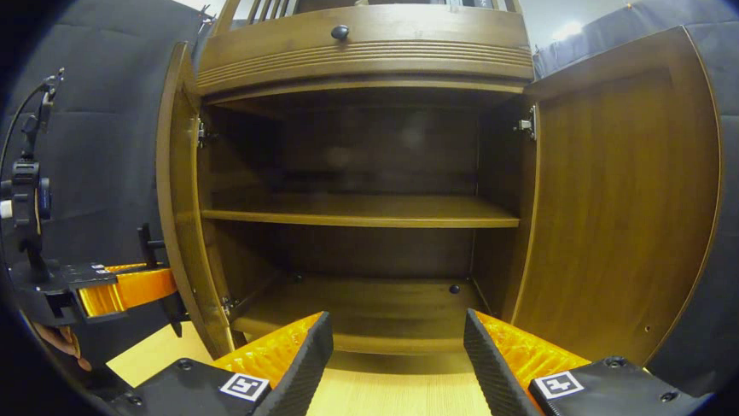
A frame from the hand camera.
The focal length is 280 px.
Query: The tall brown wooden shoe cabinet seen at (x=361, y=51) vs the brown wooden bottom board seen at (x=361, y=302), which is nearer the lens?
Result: The tall brown wooden shoe cabinet
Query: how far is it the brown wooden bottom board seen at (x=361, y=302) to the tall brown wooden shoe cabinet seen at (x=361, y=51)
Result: Around 59.2 cm
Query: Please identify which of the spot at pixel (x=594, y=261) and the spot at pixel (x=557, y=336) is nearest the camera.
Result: The spot at pixel (x=594, y=261)
